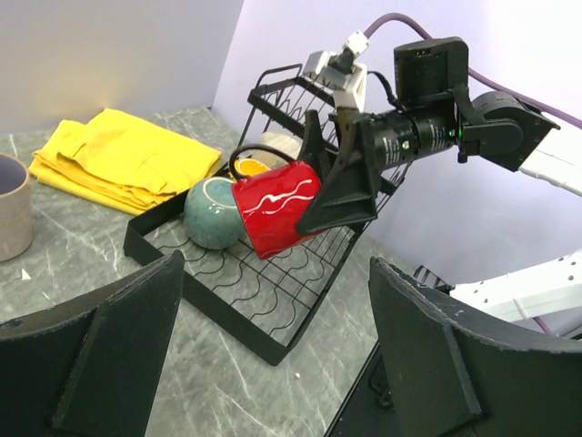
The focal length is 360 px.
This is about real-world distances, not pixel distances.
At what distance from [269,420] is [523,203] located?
0.609 m

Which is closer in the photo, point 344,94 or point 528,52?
point 344,94

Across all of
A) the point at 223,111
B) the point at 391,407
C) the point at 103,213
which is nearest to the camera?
the point at 391,407

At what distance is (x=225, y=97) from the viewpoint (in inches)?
38.58

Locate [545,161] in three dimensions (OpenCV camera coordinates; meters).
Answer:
(0.259, -0.060, 0.356)

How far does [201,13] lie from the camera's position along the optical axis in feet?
2.538

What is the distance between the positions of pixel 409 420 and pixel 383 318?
0.116 feet

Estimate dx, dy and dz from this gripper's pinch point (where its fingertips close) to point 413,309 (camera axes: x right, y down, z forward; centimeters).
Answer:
(3.9, 0.6, -5.3)

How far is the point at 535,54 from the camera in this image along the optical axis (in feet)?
1.969

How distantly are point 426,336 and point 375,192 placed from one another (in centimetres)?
26.8

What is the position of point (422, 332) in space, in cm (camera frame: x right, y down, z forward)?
(3.4, 2.8, 8.9)

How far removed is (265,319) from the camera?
53.2 centimetres

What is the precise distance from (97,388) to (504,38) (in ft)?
2.510

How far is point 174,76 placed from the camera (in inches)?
32.81

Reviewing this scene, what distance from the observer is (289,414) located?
464 mm

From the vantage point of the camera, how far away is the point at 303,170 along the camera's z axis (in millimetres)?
357

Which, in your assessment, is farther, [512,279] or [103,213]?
[103,213]

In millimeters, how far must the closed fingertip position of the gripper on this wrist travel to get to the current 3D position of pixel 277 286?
446

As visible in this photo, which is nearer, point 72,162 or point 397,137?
point 397,137

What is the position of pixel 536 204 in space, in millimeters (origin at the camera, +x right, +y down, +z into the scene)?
(475, -31, 676)

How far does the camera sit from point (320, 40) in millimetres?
784

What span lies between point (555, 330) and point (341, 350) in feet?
1.599

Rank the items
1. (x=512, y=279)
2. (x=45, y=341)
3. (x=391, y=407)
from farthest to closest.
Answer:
(x=391, y=407) > (x=512, y=279) > (x=45, y=341)

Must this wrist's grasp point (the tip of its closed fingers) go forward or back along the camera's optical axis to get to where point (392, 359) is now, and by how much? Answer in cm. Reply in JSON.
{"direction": "back", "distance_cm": 3.3}

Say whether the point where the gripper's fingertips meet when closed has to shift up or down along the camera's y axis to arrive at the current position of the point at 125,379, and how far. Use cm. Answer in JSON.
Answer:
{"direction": "down", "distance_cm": 2.7}

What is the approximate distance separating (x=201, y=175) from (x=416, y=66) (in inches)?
18.49

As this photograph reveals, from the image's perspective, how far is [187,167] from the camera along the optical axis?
2.293ft
